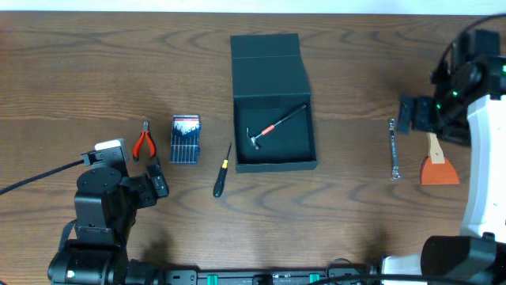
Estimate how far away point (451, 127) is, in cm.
59.2
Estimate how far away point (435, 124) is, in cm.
61.3
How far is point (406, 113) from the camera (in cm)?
65.3
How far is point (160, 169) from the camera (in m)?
0.63
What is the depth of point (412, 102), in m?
0.66
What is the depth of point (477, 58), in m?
0.48
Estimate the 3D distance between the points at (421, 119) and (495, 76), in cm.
18.5
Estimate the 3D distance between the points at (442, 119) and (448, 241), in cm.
22.2
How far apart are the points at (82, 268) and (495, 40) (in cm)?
65.0
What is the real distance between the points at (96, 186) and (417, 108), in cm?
53.4
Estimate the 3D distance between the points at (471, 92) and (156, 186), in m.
0.51
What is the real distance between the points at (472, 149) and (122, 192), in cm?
47.7
